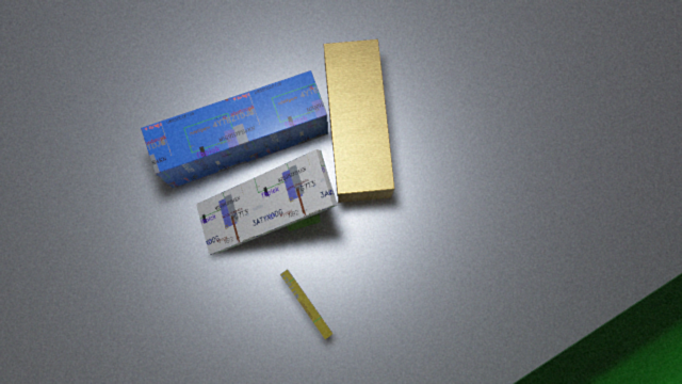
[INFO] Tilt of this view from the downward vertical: 11°
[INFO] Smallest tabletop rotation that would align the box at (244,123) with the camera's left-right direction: 20°
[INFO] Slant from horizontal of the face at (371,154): 0°
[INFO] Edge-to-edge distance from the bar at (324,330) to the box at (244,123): 0.18 m
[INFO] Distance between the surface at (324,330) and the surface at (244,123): 0.32 m
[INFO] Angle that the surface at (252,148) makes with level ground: 90°
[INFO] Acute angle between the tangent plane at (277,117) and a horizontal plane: 0°
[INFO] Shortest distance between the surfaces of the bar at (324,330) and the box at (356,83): 0.13 m
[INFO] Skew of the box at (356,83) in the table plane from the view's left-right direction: 85°
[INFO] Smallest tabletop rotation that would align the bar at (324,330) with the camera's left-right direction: 54°
